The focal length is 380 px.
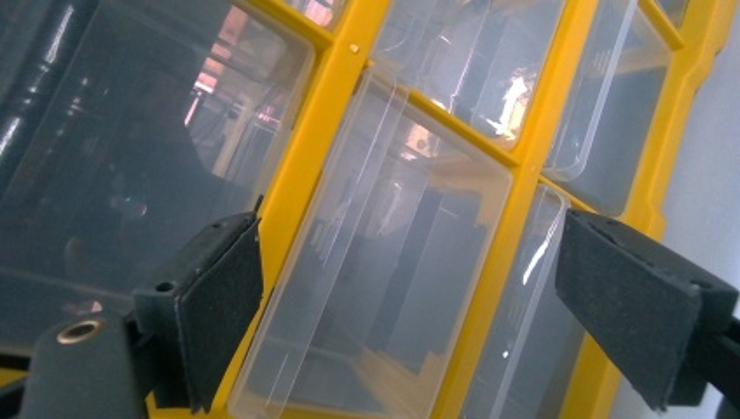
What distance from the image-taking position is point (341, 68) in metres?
0.125

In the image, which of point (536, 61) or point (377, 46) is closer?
point (377, 46)

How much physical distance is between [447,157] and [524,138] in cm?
4.1

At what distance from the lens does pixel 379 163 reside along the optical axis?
0.433 feet

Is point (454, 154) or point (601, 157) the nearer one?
point (454, 154)

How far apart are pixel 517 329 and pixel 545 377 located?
0.056m

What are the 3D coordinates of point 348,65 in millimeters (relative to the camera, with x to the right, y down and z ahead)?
(-8, -48, 126)

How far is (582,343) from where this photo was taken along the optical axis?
0.208 m

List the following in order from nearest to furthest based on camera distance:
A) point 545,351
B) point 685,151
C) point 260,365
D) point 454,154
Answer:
point 260,365, point 454,154, point 545,351, point 685,151

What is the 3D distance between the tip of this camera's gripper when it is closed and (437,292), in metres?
0.054

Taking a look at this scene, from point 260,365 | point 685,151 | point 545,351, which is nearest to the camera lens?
point 260,365

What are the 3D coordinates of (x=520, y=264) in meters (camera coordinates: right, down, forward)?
(0.066, 0.024, 0.166)

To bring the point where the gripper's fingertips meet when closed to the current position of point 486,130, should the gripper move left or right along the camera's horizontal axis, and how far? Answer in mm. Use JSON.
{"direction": "right", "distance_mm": 40}

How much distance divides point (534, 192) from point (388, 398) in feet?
0.352

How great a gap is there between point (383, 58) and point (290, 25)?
3.3cm

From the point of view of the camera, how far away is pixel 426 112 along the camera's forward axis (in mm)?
146

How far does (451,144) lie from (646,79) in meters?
0.151

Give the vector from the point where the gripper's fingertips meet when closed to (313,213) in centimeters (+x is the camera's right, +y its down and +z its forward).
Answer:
(-2.8, -0.6, 1.0)

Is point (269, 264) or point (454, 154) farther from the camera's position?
point (454, 154)

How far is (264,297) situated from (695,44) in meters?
0.273

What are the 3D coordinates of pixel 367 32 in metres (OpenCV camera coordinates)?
(-0.001, -0.060, 0.128)

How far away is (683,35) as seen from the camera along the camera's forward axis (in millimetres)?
224

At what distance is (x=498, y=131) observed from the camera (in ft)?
0.545

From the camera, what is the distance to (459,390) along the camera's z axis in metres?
0.156

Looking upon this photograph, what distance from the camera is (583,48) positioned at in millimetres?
177

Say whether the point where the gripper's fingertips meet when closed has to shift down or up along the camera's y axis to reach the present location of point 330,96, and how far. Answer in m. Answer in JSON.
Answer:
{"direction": "up", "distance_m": 0.044}

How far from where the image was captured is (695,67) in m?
0.217
